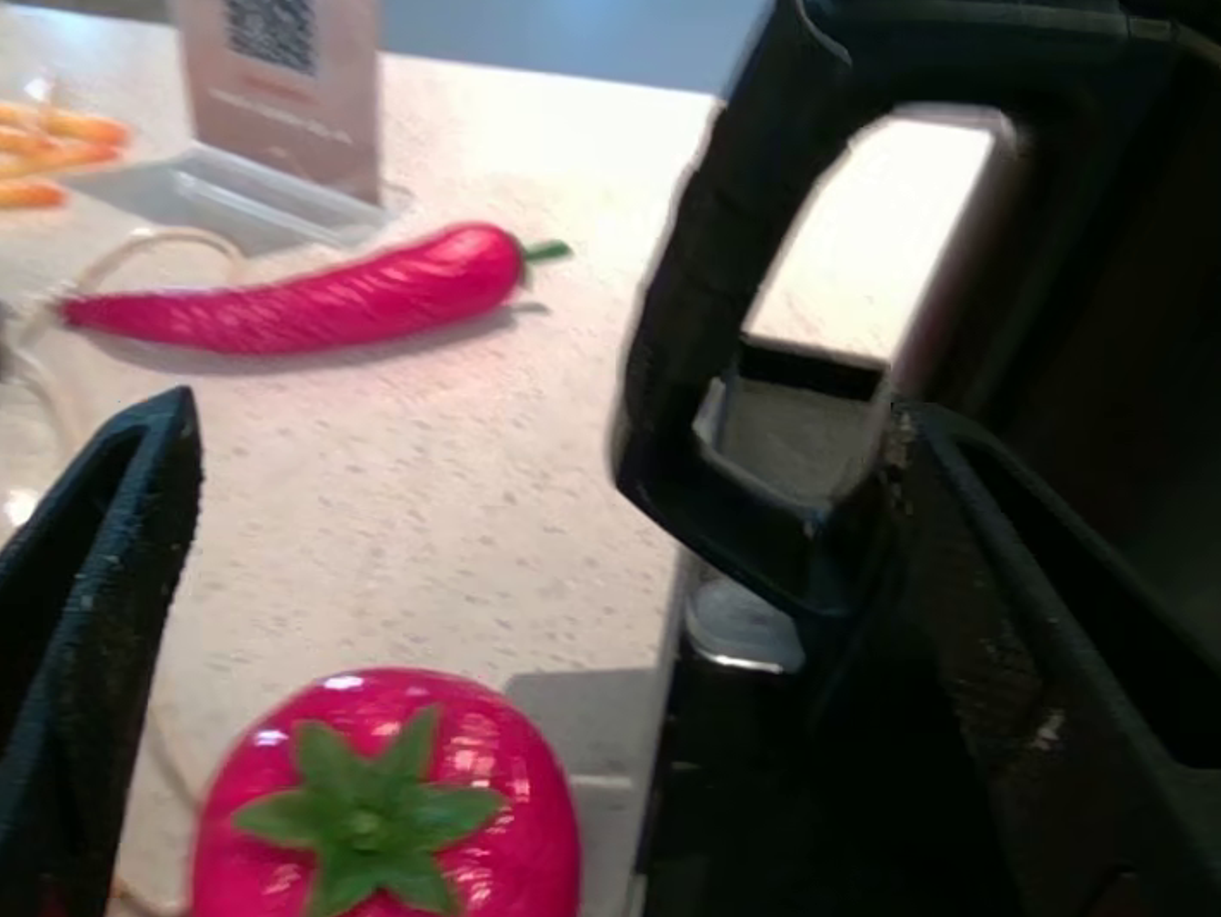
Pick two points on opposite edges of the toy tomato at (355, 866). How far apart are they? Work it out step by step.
True span ≈ 7.1 cm
Edge pixels: (193, 866), (578, 866)
Span in pixels = 578 − 193 = 385 px
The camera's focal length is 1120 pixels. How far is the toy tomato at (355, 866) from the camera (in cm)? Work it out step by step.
Depth = focal length × true span / span in pixels = 1120 × 7.1 / 385 = 20.7 cm
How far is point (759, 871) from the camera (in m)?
0.257
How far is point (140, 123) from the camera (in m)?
0.519
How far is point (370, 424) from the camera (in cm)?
37.1
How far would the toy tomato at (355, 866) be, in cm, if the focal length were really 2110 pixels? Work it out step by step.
Depth = focal length × true span / span in pixels = 2110 × 7.1 / 385 = 38.9 cm
